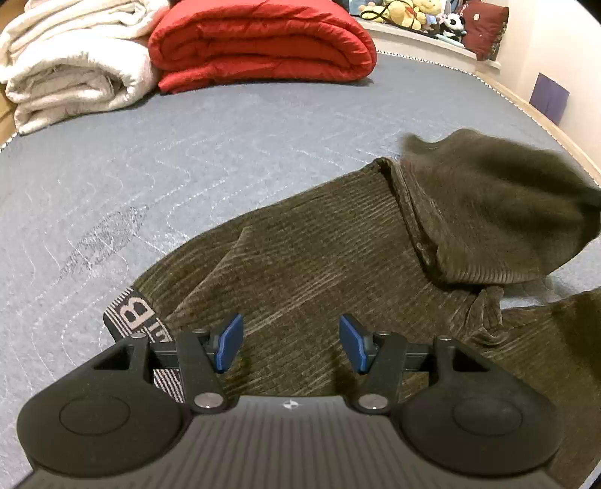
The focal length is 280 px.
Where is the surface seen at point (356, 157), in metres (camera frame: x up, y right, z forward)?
(0.154, 0.103, 0.420)

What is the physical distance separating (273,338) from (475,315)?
0.602ft

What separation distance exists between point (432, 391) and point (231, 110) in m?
0.594

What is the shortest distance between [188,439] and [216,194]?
335 mm

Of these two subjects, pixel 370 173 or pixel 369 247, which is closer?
pixel 369 247

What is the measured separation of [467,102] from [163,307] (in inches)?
40.75

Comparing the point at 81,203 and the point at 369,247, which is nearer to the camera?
the point at 369,247

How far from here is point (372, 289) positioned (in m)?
0.243

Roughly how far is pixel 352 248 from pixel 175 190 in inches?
9.77

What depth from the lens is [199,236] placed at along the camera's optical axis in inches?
10.33

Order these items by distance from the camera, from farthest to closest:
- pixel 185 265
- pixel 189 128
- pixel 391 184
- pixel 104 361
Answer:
1. pixel 189 128
2. pixel 391 184
3. pixel 185 265
4. pixel 104 361

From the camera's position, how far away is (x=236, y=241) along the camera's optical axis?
0.864ft

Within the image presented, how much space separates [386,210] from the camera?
0.305m

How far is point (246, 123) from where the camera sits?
48.3 cm

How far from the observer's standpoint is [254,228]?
27.8cm

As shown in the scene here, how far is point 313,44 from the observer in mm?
551

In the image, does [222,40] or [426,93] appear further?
[426,93]

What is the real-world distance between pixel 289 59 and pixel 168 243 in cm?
58.6

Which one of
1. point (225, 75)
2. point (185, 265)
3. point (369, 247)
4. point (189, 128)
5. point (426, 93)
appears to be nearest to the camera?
point (185, 265)

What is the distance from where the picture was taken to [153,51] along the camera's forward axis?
494mm

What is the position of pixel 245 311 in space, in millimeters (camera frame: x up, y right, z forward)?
(-46, -37, 219)

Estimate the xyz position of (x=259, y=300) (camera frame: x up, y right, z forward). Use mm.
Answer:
(-38, -27, 228)

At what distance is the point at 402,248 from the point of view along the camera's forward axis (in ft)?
0.908
